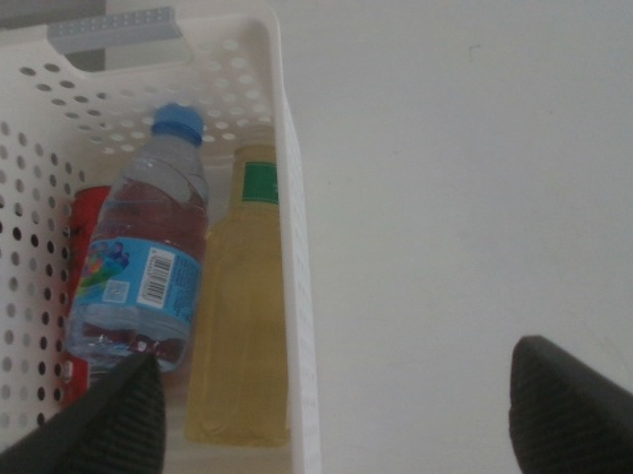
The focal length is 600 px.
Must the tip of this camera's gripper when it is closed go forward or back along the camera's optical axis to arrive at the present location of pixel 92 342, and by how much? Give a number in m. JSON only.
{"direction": "forward", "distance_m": 0.198}

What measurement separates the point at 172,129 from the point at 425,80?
191mm

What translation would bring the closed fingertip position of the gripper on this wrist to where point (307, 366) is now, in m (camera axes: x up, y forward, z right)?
(-0.038, 0.197, -0.010)

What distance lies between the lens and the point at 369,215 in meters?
0.418

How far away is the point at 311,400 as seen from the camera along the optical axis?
1.077ft

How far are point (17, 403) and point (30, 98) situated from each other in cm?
17.7

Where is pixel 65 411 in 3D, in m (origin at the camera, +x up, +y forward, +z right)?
(-0.027, 0.094, -0.039)

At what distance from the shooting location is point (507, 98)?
16.79 inches

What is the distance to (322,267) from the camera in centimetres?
41.2

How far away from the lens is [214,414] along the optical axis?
34.2 cm

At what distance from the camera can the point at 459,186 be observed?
414mm

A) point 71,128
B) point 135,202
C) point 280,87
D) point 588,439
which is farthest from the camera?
point 71,128

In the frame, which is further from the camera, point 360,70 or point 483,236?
point 360,70

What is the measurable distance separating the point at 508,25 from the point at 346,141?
14.8 cm

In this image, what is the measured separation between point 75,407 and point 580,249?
0.361 metres

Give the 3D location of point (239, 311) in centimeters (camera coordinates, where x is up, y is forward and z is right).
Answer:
(-4.4, 35.6, -4.6)

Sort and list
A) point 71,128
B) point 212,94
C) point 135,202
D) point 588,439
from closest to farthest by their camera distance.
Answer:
1. point 588,439
2. point 135,202
3. point 212,94
4. point 71,128

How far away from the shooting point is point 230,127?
0.403 meters

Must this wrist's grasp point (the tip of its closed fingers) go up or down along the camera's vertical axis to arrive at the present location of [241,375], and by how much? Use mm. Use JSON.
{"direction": "down", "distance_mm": 49}

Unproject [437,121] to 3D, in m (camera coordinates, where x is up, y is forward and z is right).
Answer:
(0.083, 0.430, 0.087)

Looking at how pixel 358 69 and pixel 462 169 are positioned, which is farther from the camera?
pixel 358 69

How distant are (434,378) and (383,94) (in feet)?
0.683

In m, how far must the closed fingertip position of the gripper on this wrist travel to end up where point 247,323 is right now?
0.240

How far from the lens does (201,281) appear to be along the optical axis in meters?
0.353

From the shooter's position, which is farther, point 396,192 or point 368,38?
point 368,38

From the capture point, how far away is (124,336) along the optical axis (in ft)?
1.031

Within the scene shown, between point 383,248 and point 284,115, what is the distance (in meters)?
0.146
